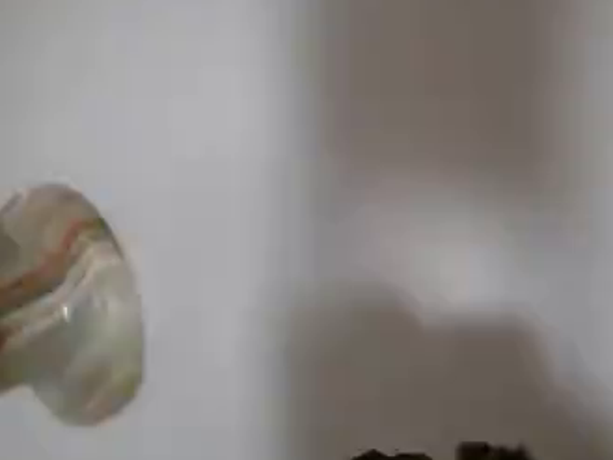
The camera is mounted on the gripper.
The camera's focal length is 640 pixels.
Find the depth of the point at 295,34. Measure in cm. Roughly is fine.
I'd say 12 centimetres.
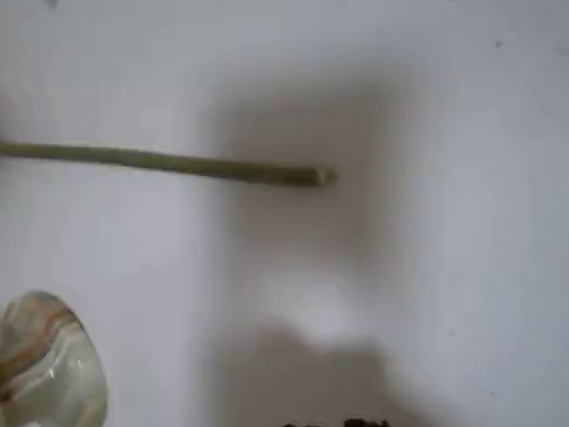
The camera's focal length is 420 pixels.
Find the depth of the point at 24,399. Measure in cm. Roughly is fine.
I'd say 13 centimetres.
